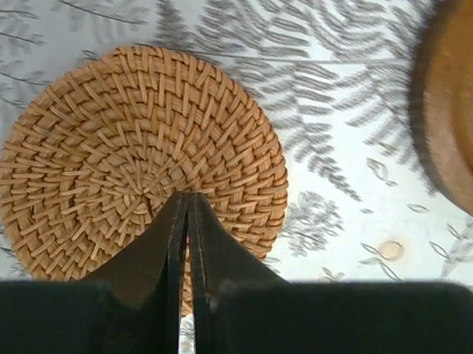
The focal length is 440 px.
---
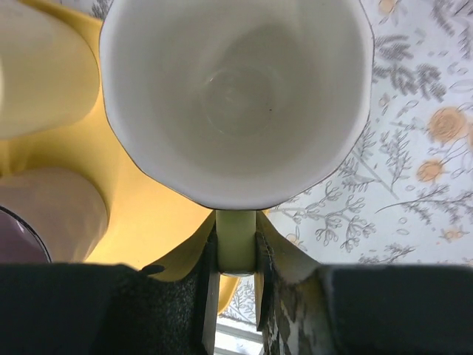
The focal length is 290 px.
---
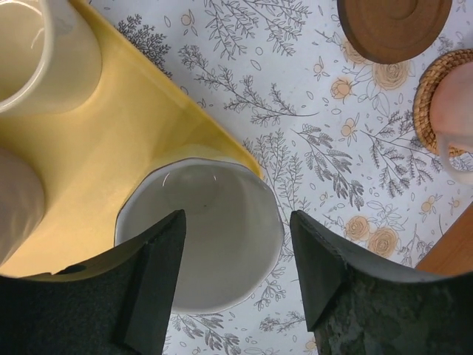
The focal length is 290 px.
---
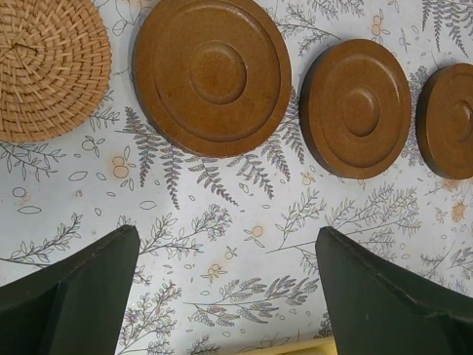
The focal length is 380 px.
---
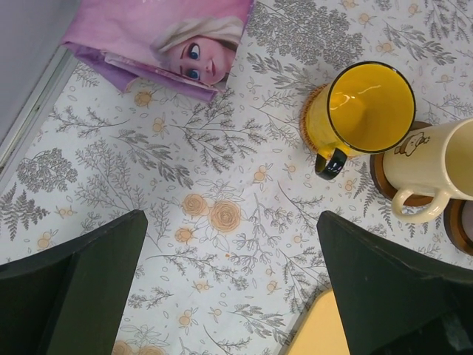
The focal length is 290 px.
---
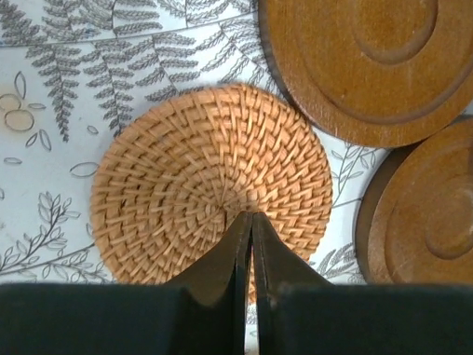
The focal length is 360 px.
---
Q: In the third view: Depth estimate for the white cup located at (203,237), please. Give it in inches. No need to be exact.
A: 8
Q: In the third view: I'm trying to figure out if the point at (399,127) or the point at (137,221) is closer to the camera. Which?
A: point at (137,221)
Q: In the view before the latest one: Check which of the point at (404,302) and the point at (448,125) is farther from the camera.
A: point at (448,125)
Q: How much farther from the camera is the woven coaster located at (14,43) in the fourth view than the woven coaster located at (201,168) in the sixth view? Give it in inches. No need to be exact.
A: 2
